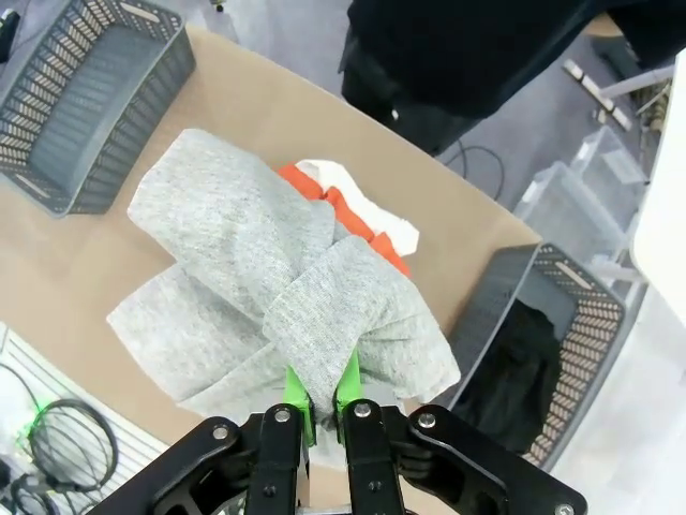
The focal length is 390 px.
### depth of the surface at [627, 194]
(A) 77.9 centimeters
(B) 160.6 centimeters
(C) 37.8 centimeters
(B)

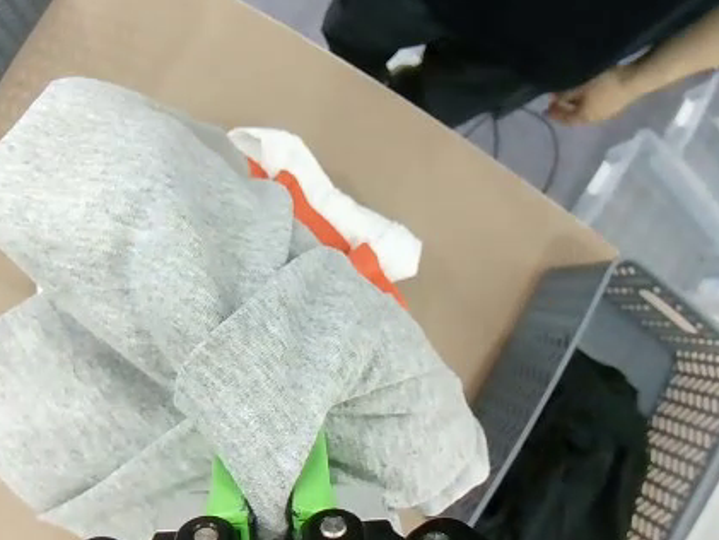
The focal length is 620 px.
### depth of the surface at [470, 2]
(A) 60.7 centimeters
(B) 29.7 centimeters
(A)

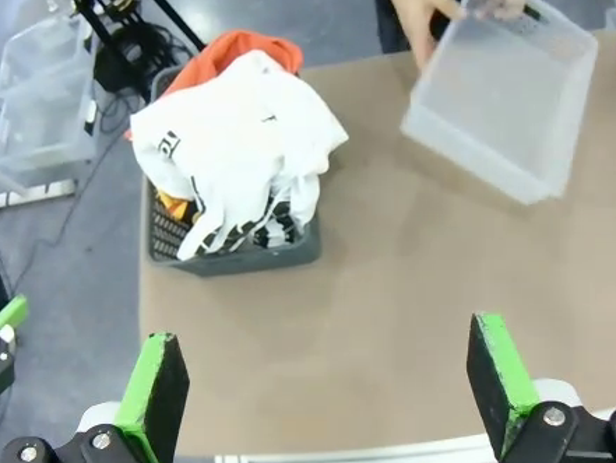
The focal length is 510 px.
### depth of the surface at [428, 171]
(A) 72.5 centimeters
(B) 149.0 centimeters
(A)

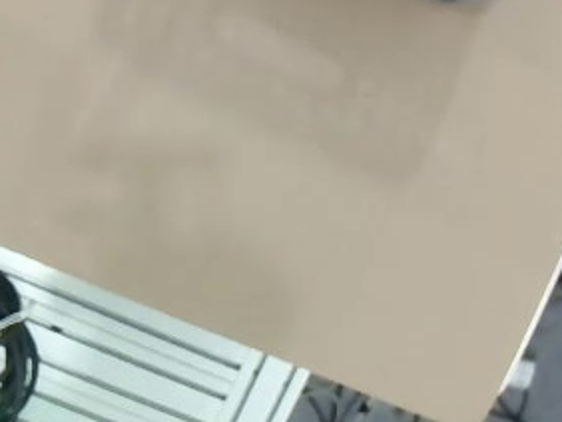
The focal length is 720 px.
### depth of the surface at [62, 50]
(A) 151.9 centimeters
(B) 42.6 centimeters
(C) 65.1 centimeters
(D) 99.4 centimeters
(B)

